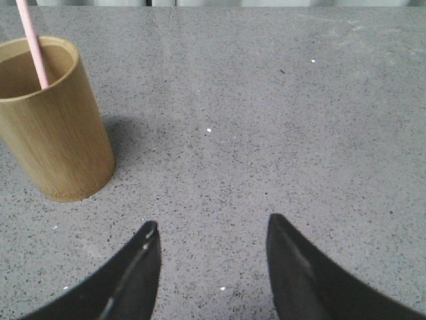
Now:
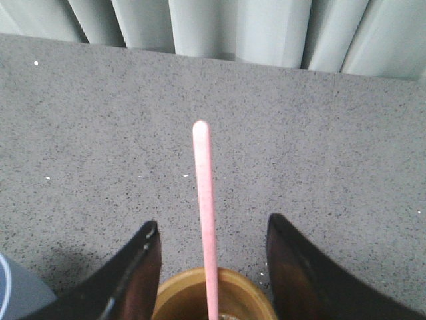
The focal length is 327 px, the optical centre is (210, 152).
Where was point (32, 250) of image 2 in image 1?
out of view
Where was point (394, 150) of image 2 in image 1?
[212, 43]
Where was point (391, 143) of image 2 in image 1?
[210, 40]
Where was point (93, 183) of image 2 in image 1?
out of view
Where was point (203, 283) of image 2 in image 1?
[29, 55]
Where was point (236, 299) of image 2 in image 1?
[59, 71]
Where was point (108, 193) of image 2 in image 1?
out of view
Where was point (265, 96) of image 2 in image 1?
[116, 23]
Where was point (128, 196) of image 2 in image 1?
out of view
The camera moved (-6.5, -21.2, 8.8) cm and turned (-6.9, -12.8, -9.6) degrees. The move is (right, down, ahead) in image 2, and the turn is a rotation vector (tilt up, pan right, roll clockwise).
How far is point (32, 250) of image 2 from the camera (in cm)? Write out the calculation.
In image 1: out of view, so can't triangulate
Depth by eye ≈ 33.6 cm
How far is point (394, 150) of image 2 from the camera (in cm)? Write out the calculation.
In image 1: (212, 43)
Lens distortion: small
With the camera's turn undone = (212, 43) rotated by (6.9, 12.8, 9.6) degrees = (312, 1)
Disparity in y = 1 − 150 = -149 px
Pixels from centre = 1 − 152 = -151 px
Depth = (focal length × move down − pixels from centre × move ahead) / disparity = (327 × (-21.2) − (-151) × 8.8) / (-149) = (-6932.4 − (-1328.8)) / (-149) = -5603.6 / (-149) = 37.6 cm
